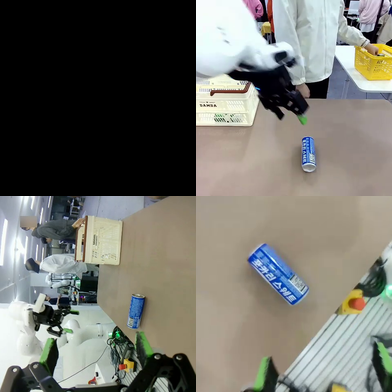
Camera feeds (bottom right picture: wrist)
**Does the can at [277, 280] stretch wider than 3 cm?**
yes

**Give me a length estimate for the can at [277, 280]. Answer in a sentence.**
It's about 13.1 cm long.

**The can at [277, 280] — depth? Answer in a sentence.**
It's about 33.0 cm away.

